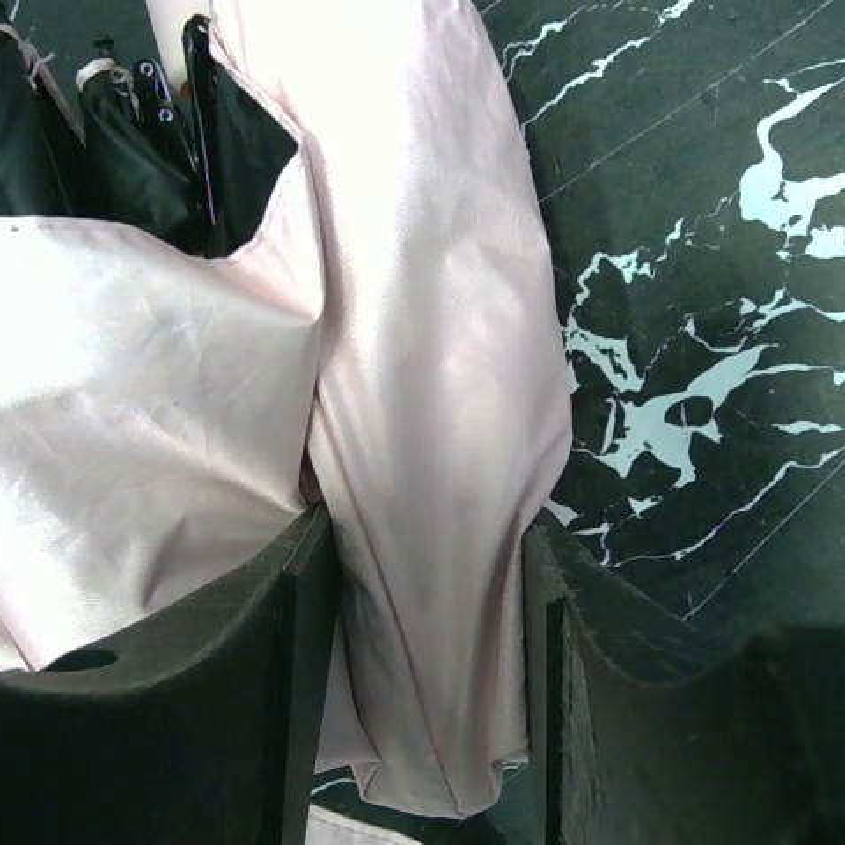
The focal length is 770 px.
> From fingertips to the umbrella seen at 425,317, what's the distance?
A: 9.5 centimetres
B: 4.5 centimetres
B
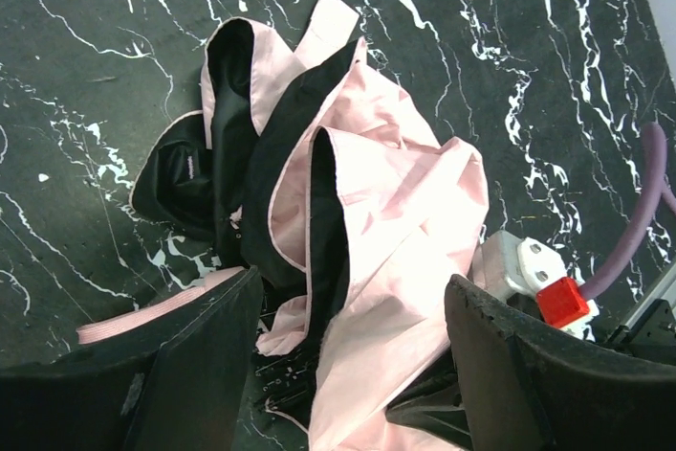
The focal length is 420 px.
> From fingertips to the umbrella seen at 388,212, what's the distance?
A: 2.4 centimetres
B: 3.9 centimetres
B
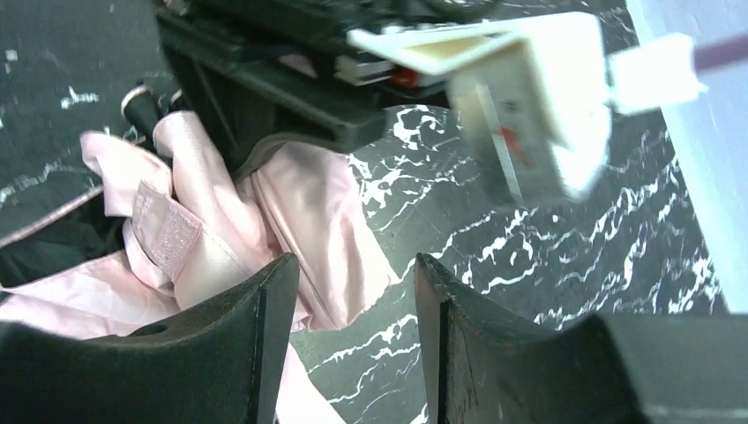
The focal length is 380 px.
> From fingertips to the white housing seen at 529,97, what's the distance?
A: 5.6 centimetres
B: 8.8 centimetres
B
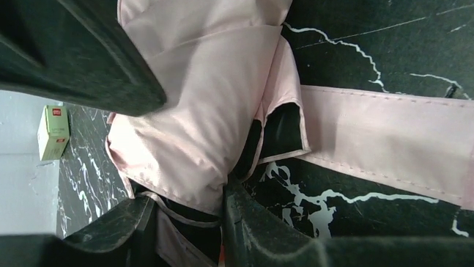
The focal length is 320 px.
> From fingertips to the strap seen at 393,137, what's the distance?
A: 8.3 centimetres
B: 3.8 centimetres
A
